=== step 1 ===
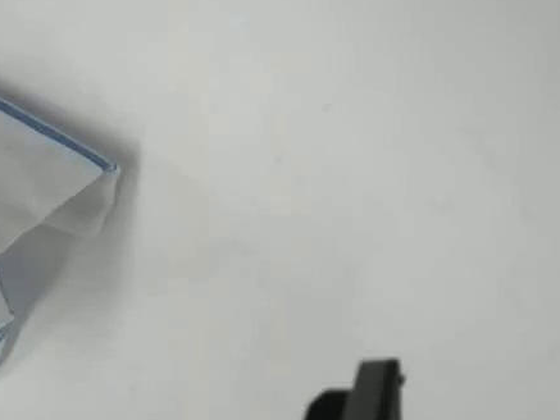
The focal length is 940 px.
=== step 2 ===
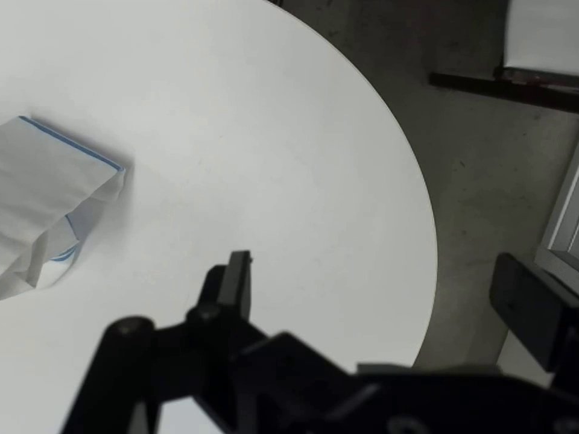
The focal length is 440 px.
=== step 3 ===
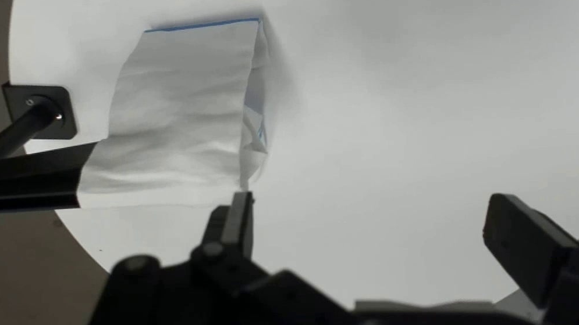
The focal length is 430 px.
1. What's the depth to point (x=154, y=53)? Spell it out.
forty-seven centimetres
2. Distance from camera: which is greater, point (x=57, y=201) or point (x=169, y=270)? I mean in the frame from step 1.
point (x=169, y=270)
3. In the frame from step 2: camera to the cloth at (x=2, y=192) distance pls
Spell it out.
forty-five centimetres
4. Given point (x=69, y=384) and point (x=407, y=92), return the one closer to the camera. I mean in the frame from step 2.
point (x=69, y=384)
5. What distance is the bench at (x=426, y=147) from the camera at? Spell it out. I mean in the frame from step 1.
fifty-nine centimetres
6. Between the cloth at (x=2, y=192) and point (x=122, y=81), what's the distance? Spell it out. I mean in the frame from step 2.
twenty centimetres
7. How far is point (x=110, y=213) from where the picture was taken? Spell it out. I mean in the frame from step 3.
sixty-seven centimetres
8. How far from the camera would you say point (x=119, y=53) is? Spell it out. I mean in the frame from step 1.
sixty-two centimetres
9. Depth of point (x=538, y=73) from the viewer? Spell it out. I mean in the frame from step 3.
fifty-five centimetres
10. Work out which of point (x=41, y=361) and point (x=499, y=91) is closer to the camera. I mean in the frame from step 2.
point (x=41, y=361)
